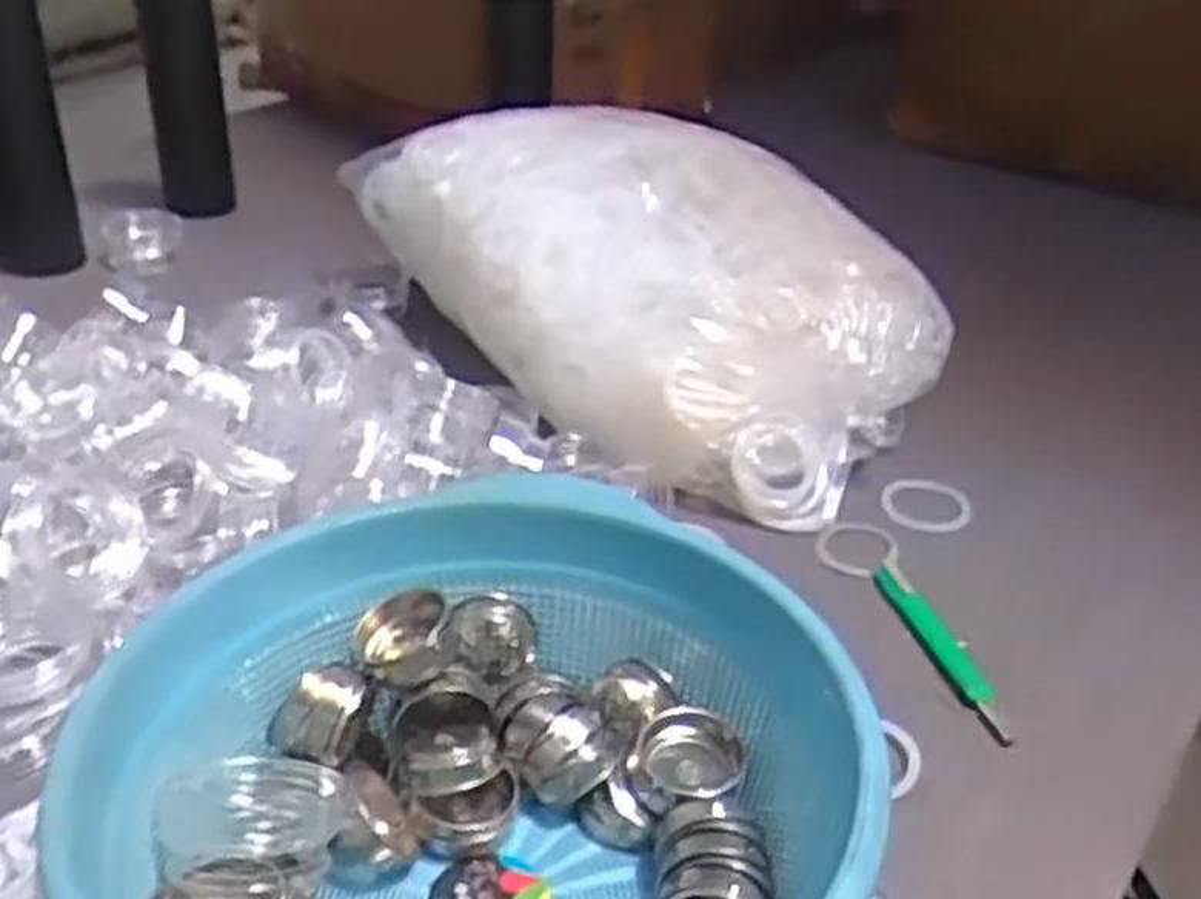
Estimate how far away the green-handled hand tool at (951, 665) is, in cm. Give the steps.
Opposite edges: (880, 563), (1012, 739)
Real size across the line of sight: about 12.6 cm
Size in the image = sqrt((1012 - 880)^2 + (739 - 563)^2) = 220 px
Focal length: about 1220 px
Depth = focal length * real size / size in the image = 1220 * 12.6 / 220 = 69.9 cm
